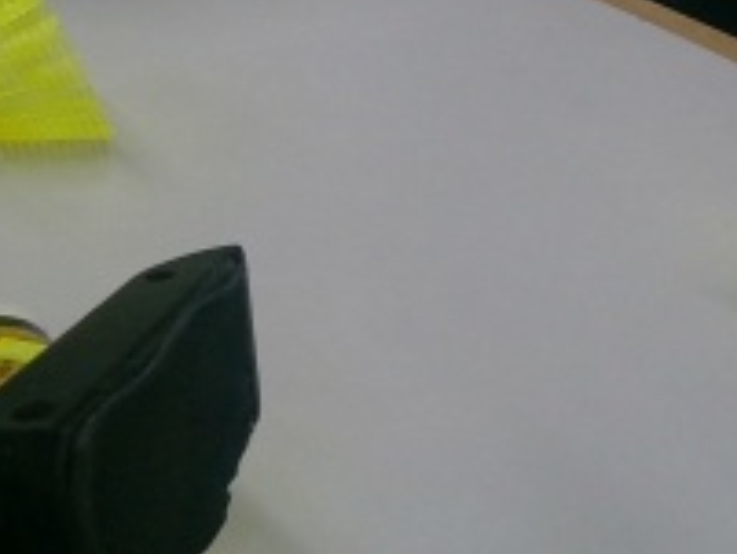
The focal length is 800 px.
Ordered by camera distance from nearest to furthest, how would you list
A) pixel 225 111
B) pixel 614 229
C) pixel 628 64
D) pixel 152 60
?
1. pixel 614 229
2. pixel 225 111
3. pixel 152 60
4. pixel 628 64

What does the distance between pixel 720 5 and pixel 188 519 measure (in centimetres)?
173.4

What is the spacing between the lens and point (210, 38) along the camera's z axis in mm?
383

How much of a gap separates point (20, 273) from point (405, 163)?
0.136m

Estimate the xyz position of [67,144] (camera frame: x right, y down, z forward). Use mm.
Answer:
(-103, -47, 302)

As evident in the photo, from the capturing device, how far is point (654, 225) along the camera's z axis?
295 millimetres

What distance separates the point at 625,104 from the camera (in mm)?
375

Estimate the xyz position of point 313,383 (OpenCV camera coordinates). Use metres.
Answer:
(-0.013, 0.028, 0.223)

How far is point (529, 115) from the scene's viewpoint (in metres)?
0.355

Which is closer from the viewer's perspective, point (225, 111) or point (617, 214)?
point (617, 214)

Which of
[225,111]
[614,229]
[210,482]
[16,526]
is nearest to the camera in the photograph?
[16,526]

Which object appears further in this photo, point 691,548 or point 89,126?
point 89,126

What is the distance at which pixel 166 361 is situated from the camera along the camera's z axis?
77mm

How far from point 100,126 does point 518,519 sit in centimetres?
20.1

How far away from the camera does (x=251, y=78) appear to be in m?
0.354

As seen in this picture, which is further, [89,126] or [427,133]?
[427,133]

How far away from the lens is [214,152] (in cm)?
30.8

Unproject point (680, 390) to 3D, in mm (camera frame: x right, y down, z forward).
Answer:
(93, 34, 229)

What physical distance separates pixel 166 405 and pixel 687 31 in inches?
20.95

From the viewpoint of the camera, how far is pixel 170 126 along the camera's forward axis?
0.318 metres

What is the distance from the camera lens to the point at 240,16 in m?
0.403

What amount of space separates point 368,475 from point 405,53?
249 millimetres
